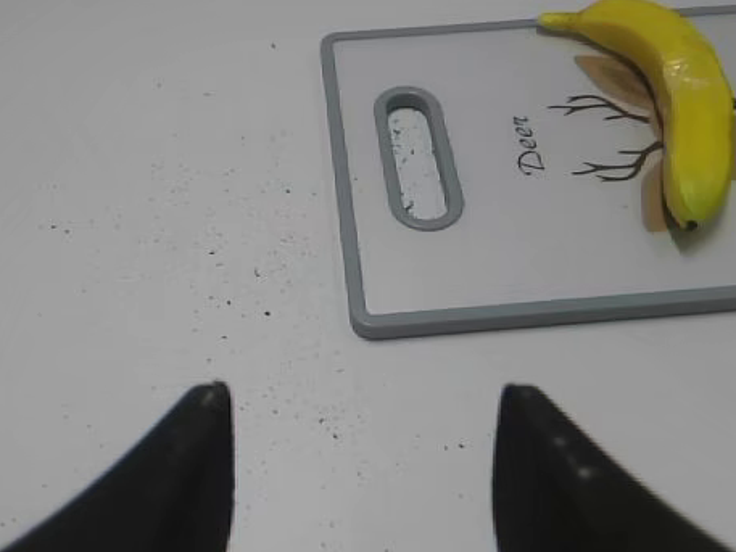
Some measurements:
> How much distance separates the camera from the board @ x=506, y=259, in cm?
Depth: 40.3cm.
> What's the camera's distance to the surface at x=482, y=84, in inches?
The depth is 18.8in.
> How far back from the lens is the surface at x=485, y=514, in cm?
Looks like 33.8cm.
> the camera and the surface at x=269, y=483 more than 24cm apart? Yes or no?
yes
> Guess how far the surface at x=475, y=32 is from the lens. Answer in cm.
Somewhere near 50.7cm.
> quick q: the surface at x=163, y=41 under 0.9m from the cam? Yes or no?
yes
